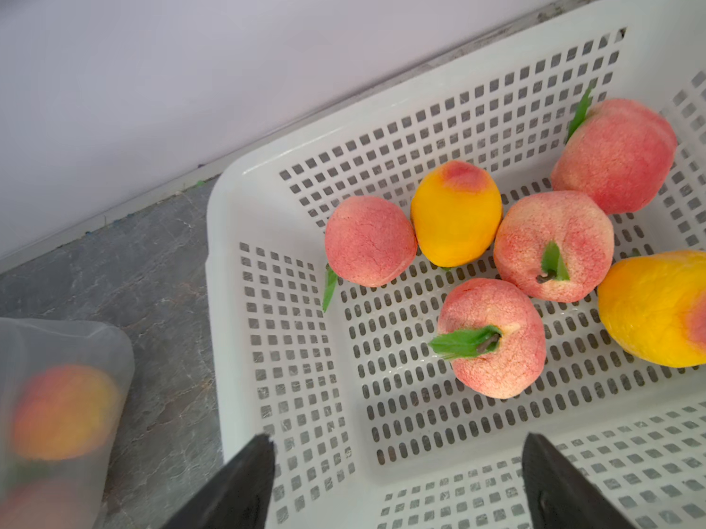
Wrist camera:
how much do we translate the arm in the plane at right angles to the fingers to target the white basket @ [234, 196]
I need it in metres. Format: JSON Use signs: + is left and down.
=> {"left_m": 0.114, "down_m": -0.035}
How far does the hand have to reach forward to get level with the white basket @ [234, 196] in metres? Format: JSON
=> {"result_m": 0.157}
